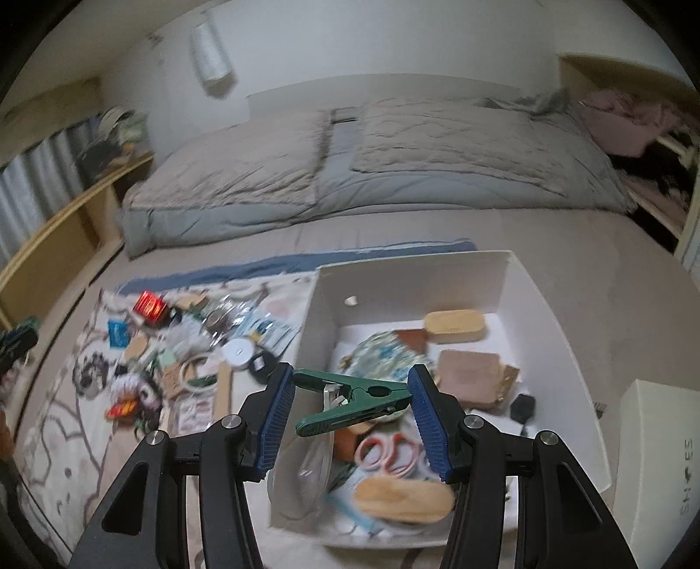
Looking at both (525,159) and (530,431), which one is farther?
(525,159)

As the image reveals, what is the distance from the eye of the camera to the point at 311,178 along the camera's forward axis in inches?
26.46

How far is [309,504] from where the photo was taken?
0.183 metres

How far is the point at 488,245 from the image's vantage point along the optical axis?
509 millimetres

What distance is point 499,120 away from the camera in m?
0.622

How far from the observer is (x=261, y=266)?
0.504 m

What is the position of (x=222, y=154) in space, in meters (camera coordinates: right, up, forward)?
(-0.413, 0.469, 0.705)

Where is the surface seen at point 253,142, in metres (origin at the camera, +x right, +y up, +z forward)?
(-0.311, 0.505, 0.716)

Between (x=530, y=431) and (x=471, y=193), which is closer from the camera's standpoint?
(x=530, y=431)

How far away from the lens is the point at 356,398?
10.1 cm

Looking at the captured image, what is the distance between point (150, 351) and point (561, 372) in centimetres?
60.7

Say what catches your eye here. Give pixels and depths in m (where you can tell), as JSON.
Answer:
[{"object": "white box", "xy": [540, 332], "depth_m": 0.235}, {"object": "wooden shelf", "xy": [65, 219]}, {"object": "white lid", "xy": [656, 446]}, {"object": "green clamp", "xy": [354, 400], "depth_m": 0.102}]

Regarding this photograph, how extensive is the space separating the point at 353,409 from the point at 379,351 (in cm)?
20.4

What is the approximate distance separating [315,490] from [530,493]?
7.57 inches

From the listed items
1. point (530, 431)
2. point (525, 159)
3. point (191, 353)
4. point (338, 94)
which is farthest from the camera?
point (338, 94)

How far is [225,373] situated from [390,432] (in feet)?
0.784

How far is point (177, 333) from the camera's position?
1.163 feet

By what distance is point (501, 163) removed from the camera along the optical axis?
0.585 m
